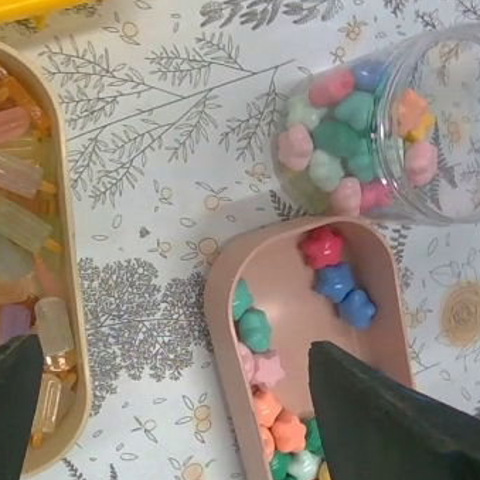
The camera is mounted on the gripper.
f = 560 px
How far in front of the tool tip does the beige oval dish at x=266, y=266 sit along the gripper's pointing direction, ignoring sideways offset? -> About 0.128 meters, forward only.
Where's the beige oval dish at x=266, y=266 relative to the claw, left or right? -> Right, as far as I can tell.
